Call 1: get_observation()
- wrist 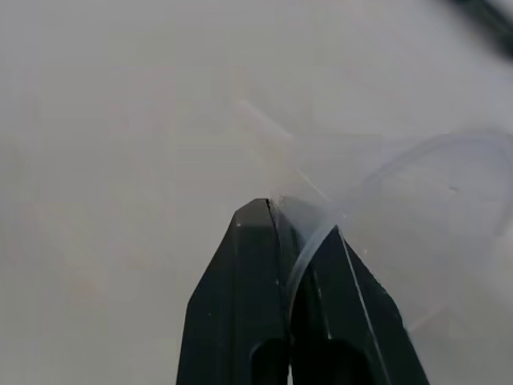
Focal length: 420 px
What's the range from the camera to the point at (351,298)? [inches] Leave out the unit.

2.5

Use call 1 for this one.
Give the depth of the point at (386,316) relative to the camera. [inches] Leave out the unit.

2.4

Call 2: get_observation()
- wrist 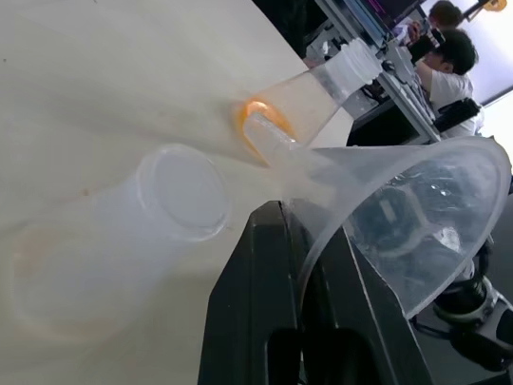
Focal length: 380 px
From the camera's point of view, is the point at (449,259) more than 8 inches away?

No.

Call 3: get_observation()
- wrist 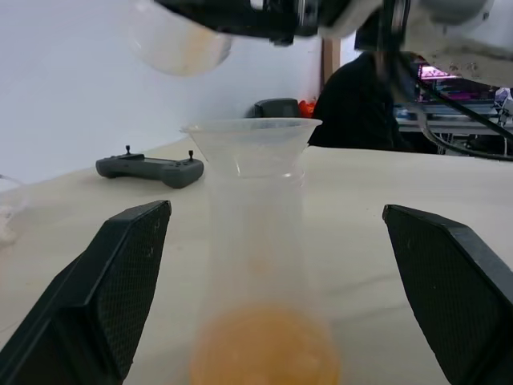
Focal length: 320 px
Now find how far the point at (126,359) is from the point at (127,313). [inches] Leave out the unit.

0.4

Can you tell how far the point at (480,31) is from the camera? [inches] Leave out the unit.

8.4

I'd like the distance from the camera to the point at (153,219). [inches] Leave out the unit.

3.4

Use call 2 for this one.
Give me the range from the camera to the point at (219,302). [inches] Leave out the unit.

2.5

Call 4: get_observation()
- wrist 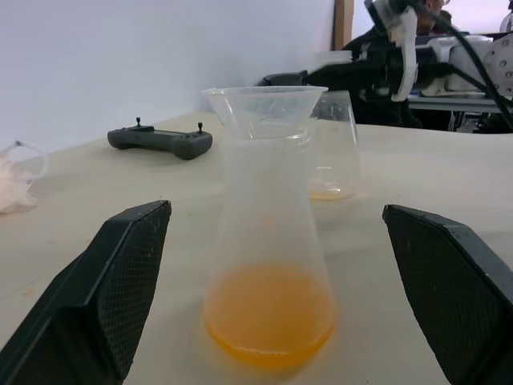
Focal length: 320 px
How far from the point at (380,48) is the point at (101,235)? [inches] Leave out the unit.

12.3

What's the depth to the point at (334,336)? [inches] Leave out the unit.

7.6

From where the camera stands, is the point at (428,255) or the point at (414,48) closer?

point at (428,255)

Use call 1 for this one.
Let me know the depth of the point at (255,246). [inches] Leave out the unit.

2.8

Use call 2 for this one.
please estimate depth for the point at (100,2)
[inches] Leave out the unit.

13.7

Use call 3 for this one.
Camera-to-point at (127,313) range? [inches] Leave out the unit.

2.6

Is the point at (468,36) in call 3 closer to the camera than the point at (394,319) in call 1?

No.

